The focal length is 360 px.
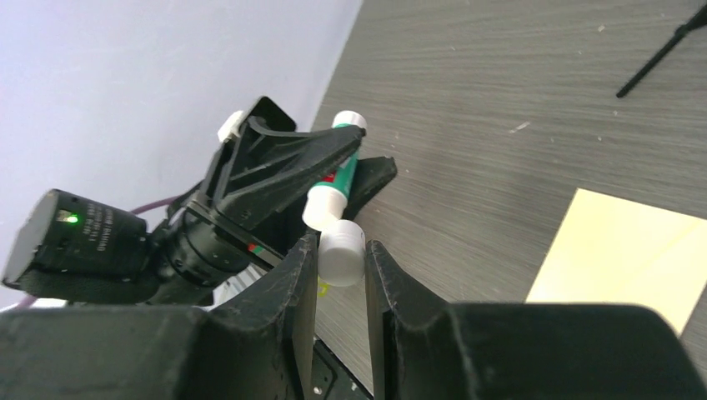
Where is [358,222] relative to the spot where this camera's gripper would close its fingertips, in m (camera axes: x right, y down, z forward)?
(0.018, 0.011, 0.411)

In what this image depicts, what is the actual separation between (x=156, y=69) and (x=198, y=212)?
0.546 meters

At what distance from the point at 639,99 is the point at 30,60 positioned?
0.764 metres

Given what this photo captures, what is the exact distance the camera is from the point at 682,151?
0.298 metres

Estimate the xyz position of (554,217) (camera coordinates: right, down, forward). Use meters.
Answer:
(0.205, 0.013, 0.357)

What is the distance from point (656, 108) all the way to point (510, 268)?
0.195 m

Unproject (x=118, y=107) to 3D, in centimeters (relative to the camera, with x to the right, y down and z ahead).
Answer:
(-38.5, -16.1, 59.7)

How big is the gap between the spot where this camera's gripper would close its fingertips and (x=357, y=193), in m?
0.044

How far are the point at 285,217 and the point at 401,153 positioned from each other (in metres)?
0.345

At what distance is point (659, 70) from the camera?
1.067 feet

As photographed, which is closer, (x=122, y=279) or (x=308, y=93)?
(x=122, y=279)

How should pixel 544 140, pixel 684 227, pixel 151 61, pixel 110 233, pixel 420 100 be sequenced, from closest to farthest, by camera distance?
pixel 110 233
pixel 684 227
pixel 544 140
pixel 420 100
pixel 151 61

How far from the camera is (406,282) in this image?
9.6cm

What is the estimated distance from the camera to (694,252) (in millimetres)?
276

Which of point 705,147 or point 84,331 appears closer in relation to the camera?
point 84,331

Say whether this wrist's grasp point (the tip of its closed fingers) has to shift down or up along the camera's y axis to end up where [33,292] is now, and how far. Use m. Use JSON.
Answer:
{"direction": "down", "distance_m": 0.032}

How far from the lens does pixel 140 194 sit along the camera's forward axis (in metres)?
0.656

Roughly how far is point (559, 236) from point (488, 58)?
0.824ft

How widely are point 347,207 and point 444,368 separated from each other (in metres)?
0.145

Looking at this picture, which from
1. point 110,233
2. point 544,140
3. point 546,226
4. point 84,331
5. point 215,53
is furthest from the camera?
point 215,53

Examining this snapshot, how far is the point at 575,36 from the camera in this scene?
15.37 inches

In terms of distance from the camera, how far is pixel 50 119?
55.0 cm

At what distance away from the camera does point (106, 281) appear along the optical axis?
21.9cm

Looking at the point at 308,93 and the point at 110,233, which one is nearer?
the point at 110,233

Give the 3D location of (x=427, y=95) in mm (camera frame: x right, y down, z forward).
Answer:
(115, -160, 528)

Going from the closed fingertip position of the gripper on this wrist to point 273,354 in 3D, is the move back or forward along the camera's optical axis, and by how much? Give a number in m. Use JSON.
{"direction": "back", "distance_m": 0.089}

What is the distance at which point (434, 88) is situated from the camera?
1.710 feet
